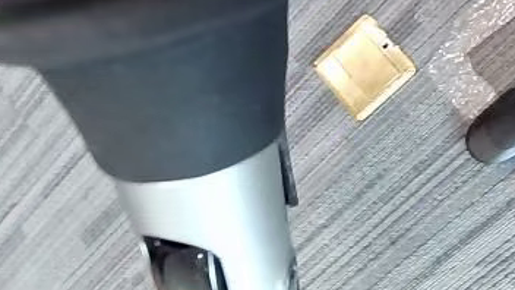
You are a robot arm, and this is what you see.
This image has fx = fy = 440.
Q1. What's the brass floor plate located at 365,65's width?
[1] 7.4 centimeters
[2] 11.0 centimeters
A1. 2

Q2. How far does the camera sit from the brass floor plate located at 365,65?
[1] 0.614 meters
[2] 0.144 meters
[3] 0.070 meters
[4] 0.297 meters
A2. 1

